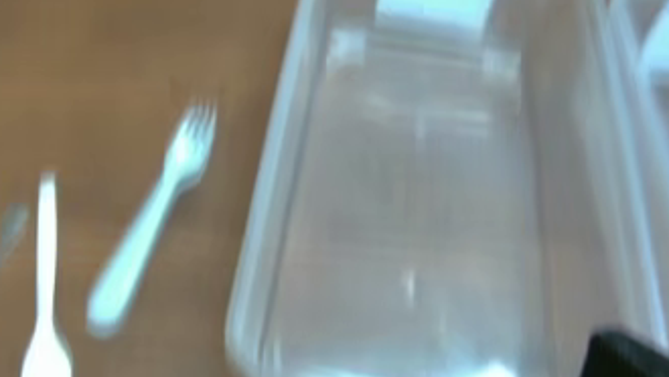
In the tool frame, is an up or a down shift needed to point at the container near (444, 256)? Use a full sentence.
For pointing at the container near (444, 256), the required vertical shift in the gripper frame is down.

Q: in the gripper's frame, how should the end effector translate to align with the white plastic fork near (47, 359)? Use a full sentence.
Pointing the fingers straight at the white plastic fork near (47, 359) calls for a shift of 119 millimetres to the left and 208 millimetres down.

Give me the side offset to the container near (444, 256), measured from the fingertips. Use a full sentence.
To be in line with the container near (444, 256), the fingertips should slide 112 millimetres to the right.

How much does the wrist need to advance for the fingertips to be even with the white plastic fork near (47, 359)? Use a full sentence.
The gripper's remaining advance to be level with the white plastic fork near (47, 359) is 194 millimetres.

